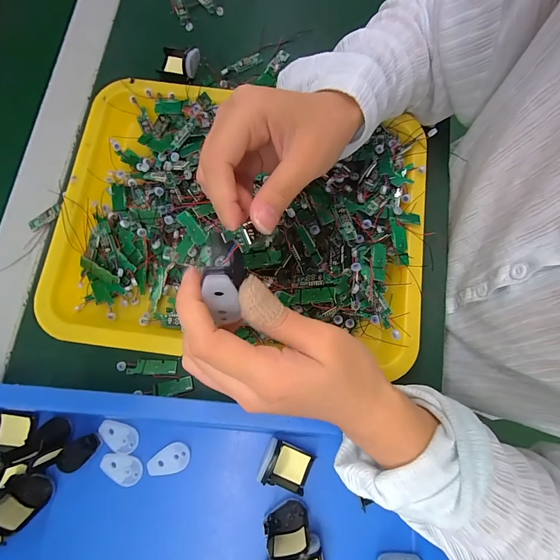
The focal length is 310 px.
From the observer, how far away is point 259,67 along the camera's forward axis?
363mm

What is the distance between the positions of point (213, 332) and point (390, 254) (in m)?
0.203

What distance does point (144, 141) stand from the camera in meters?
0.311

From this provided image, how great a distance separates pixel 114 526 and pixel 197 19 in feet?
1.765

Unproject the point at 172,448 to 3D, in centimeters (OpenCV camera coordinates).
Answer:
(-9.1, 14.3, 26.7)

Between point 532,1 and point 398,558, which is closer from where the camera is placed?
point 532,1

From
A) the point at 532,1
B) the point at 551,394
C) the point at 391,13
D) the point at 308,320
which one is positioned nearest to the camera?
the point at 308,320

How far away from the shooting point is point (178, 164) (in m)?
0.296

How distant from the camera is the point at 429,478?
17.4 cm

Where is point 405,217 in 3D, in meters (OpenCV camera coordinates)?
(0.113, -0.056, 0.284)

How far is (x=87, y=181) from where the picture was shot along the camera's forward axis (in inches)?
11.58

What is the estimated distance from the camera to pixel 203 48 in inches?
14.63

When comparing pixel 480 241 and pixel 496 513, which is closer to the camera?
pixel 496 513

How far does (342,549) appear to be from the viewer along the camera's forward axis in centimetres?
25.5

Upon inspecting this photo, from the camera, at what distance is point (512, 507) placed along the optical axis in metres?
0.183

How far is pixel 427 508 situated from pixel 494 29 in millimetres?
316

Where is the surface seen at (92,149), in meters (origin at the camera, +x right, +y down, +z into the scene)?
(-0.179, -0.125, 0.302)

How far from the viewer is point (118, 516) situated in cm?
28.3

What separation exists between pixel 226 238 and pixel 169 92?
0.246m

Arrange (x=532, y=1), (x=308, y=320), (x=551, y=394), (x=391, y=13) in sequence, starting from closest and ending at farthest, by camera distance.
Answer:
1. (x=308, y=320)
2. (x=532, y=1)
3. (x=551, y=394)
4. (x=391, y=13)

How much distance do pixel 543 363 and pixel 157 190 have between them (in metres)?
0.341

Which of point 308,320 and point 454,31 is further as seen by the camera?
point 454,31

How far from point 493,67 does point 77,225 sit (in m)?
0.368
